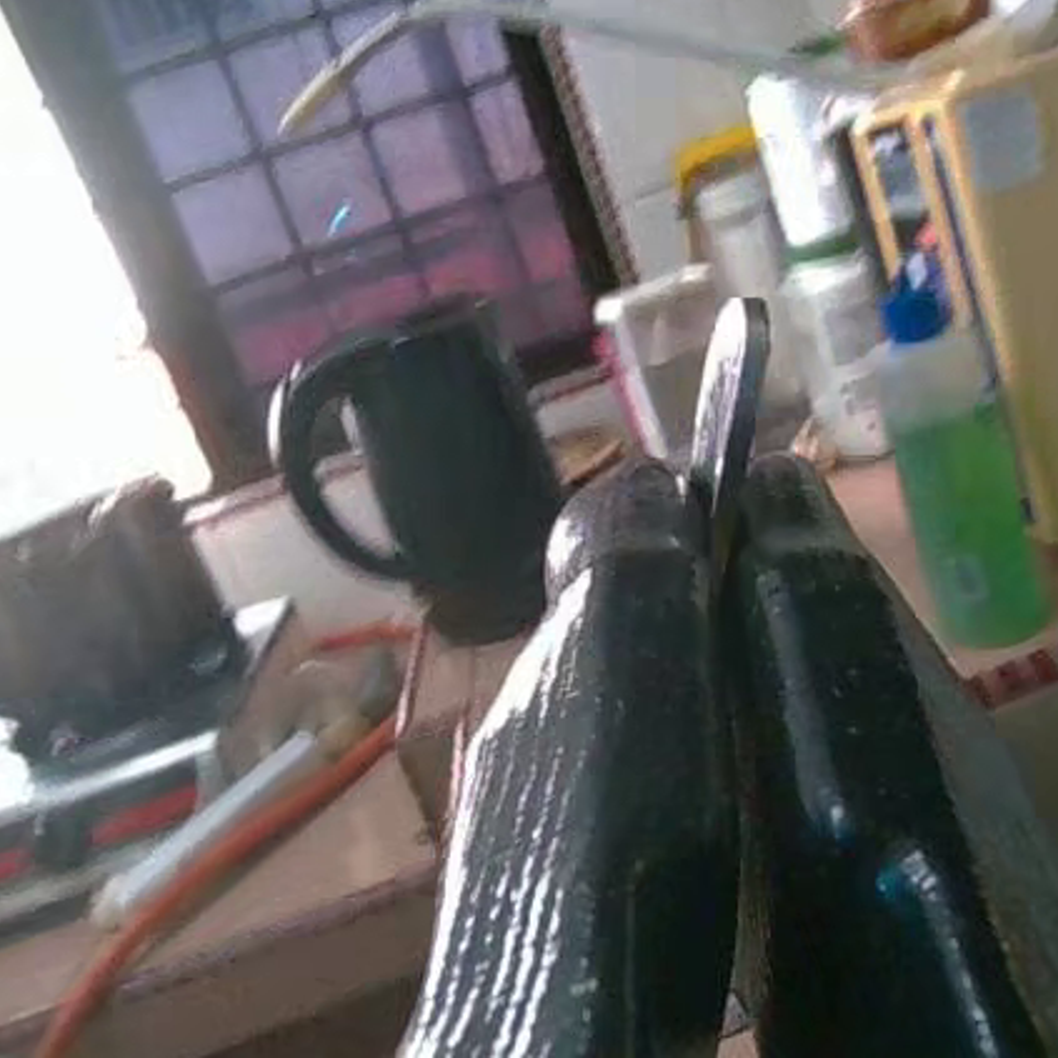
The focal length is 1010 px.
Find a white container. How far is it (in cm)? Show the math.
Location: (831, 308)
Opposite edges: (821, 262), (863, 457)
Span in pixels = sqrt((863 - 821)^2 + (457 - 262)^2) = 199 px
Physical span: about 17.6 cm
Distance from the camera = focal length * physical span / span in pixels = 1010 * 17.6 / 199 = 89.3 cm
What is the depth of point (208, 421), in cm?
124.2
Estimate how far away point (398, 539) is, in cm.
78.4
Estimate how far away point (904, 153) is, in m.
0.591
